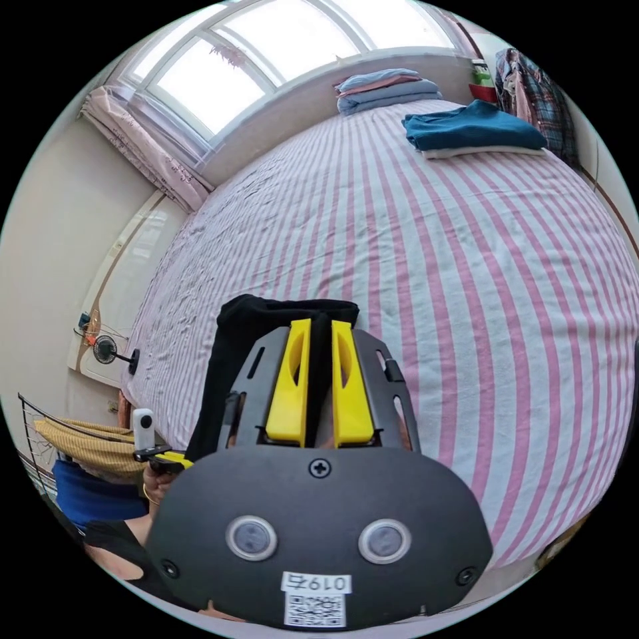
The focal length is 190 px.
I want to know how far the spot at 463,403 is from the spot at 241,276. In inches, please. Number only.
24.2

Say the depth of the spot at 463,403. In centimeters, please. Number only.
17.4

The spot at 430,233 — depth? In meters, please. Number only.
0.271

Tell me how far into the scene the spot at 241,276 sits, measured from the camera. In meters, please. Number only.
0.549

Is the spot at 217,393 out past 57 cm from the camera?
No

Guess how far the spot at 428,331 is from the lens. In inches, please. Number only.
8.9

